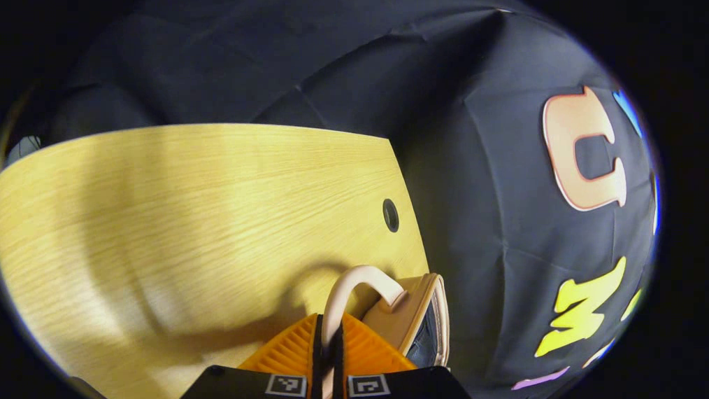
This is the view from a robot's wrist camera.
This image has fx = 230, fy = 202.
What's the distance from my viewpoint to the spot at pixel 296,364? No need to be exact.
Answer: Close to 70 mm.
which of the spot at pixel 309,365 and the spot at pixel 398,110 does the camera see from farther away
Answer: The spot at pixel 398,110 is farther.
What's the range from the camera to the spot at pixel 426,218? No need to be exact.
Answer: 437 mm from the camera.
Give me the depth of the spot at pixel 224,107. No need to be exact.
Answer: The camera is 391 mm from the spot at pixel 224,107.
Please compute the straight-line distance between the spot at pixel 296,364 and the spot at pixel 309,365. No need to be exact.
Answer: Looks like 6 mm.
Which is the closer of the two, the spot at pixel 263,112 or the spot at pixel 239,86?
Answer: The spot at pixel 239,86, I think.
Measure the straight-line distance from the spot at pixel 224,107 to the spot at pixel 239,86. No need to be exact.
Answer: Around 70 mm, point to point.
